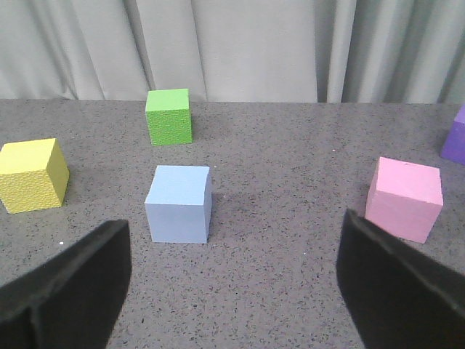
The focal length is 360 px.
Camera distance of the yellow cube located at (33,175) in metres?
Around 0.402 meters.
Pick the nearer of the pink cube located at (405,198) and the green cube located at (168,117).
It's the pink cube.
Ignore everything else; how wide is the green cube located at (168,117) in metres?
0.063 meters, roughly.
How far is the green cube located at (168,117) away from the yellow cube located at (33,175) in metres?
My estimate is 0.186 meters.
